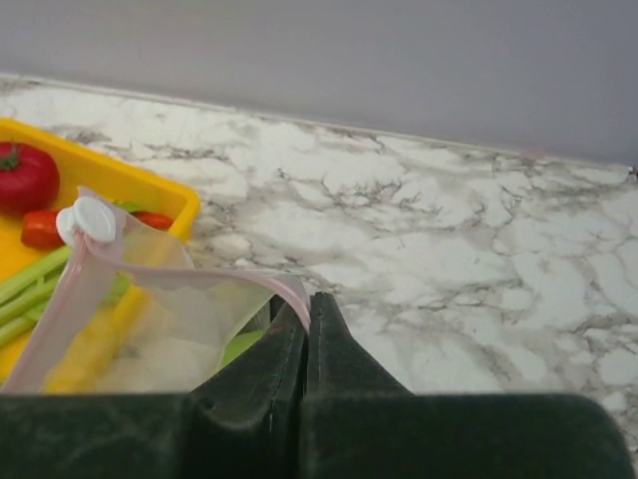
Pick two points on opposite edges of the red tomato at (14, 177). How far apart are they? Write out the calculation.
Real size ≈ 7.1 cm
Endpoints: (14, 143), (14, 214)
Size in the image = 214 - 143 = 71 px
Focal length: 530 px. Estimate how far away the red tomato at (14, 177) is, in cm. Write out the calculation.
Depth = focal length · real size / size in the image = 530 · 7.1 / 71 = 53.0 cm
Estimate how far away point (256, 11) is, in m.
0.558
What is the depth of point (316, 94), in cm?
65.0
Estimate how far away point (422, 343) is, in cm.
53.3
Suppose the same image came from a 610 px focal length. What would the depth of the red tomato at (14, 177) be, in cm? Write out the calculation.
Depth = focal length · real size / size in the image = 610 · 7.1 / 71 = 61.0 cm
